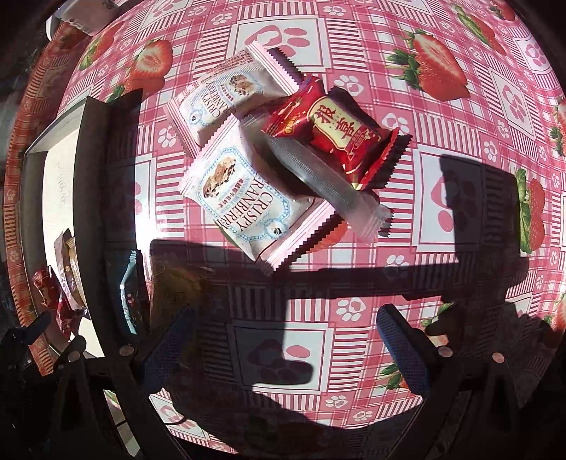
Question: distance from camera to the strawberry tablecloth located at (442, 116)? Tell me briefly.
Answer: Approximately 10.2 cm.

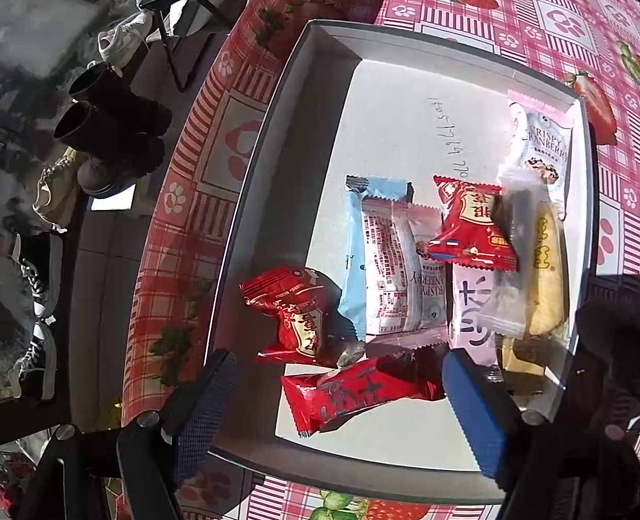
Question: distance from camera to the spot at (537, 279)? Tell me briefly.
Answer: Approximately 15.2 cm.

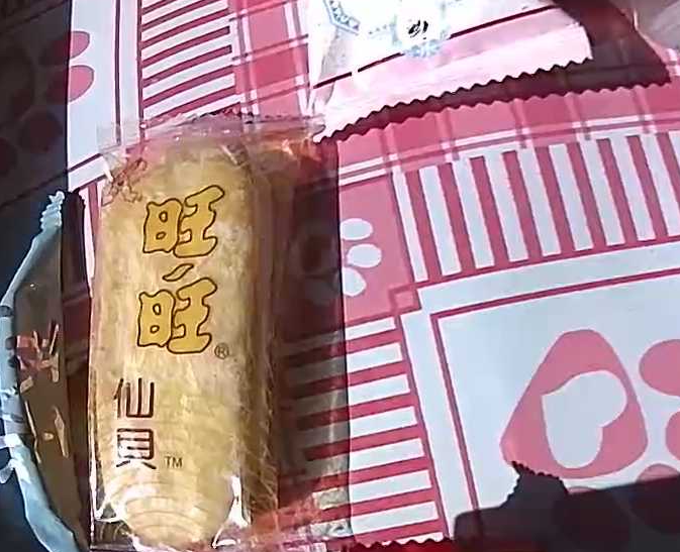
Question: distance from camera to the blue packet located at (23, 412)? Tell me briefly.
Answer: Approximately 14.3 cm.

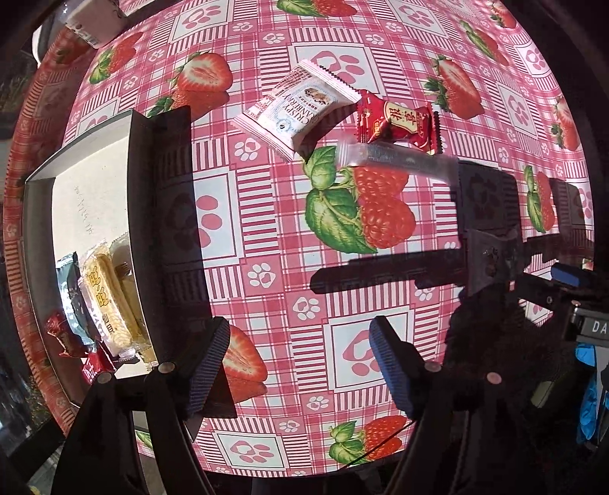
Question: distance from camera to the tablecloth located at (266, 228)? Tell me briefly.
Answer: Approximately 18.1 cm.

